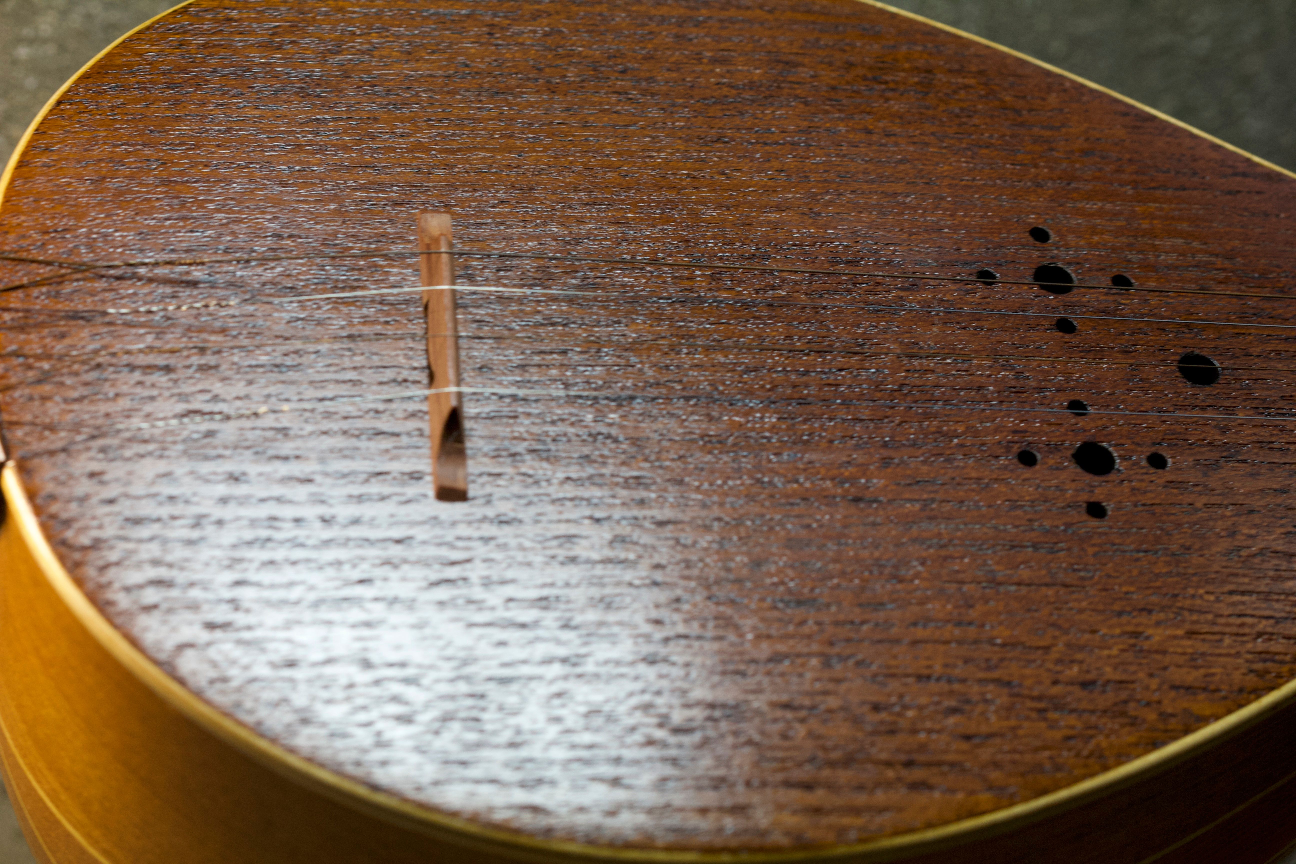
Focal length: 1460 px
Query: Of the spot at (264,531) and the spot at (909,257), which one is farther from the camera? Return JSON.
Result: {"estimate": "spot at (909,257)"}
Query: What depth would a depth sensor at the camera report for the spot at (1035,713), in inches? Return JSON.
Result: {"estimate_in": 10.9}
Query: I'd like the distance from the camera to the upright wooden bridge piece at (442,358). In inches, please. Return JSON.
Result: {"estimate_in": 11.4}
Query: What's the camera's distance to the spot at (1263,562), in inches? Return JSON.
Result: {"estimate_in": 12.0}
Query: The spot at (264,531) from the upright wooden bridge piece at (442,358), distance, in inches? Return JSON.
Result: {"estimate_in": 1.9}
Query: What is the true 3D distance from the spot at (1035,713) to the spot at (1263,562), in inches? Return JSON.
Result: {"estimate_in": 2.7}
